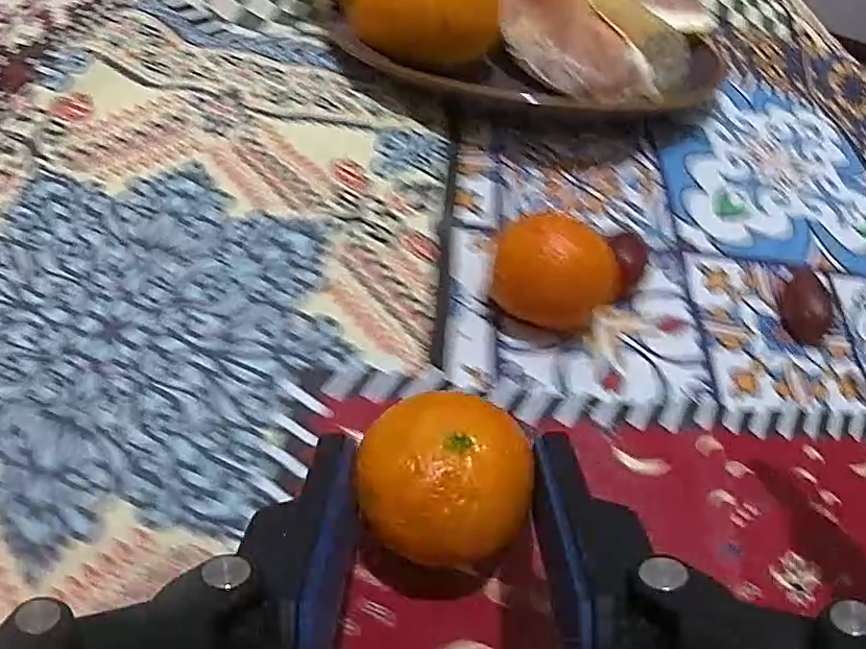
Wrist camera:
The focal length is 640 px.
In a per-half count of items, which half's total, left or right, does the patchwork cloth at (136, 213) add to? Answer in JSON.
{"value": "left"}
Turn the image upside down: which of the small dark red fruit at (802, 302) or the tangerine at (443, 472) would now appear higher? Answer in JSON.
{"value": "the tangerine"}
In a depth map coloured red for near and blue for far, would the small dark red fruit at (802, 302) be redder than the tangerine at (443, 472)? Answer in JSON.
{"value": "no"}
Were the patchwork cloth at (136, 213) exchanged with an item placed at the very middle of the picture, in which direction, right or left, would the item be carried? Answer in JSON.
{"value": "left"}
